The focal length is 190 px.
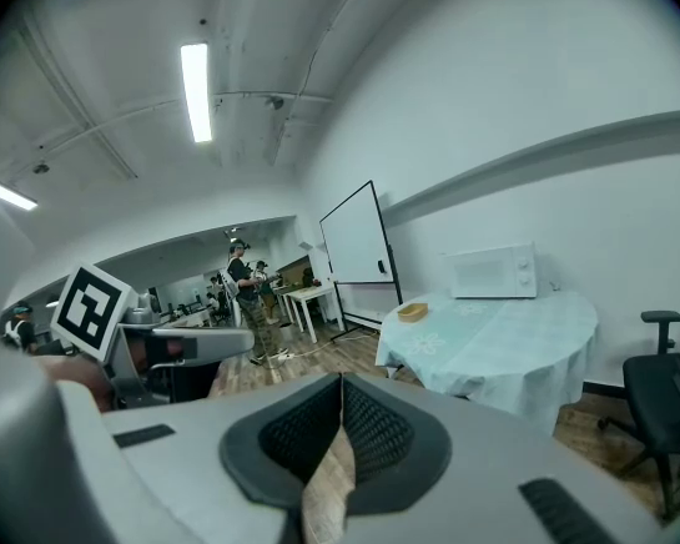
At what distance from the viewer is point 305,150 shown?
2.776m

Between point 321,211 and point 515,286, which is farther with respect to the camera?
point 321,211

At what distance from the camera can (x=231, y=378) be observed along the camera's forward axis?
6.871 ft

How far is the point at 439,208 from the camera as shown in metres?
1.326

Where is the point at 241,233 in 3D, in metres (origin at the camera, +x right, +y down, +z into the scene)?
(-3.090, -1.219, 5.552)

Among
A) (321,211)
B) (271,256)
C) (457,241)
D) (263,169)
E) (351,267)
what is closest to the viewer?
(457,241)

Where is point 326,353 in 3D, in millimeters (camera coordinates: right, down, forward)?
(-183, 1051, 2291)

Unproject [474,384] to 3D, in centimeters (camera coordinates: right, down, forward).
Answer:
(35.2, 29.2, 37.6)

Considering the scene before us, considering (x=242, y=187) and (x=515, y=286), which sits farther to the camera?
(x=242, y=187)

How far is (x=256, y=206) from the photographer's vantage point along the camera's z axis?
3006 millimetres

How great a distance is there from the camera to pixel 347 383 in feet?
0.305

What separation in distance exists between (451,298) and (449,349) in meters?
0.558

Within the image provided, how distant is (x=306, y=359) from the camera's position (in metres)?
2.224

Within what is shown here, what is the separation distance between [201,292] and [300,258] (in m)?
3.430

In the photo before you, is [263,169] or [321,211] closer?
[321,211]

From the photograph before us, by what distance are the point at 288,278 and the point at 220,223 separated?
2919 millimetres

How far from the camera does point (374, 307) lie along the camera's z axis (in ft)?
7.995

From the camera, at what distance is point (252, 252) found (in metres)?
5.658

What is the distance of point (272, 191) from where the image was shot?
10.283ft

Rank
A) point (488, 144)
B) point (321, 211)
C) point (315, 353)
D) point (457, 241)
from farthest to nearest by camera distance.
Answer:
point (321, 211) → point (315, 353) → point (457, 241) → point (488, 144)

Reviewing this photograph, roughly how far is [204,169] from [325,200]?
2.231m

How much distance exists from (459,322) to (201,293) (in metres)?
6.459

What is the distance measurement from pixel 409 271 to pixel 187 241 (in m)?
6.160
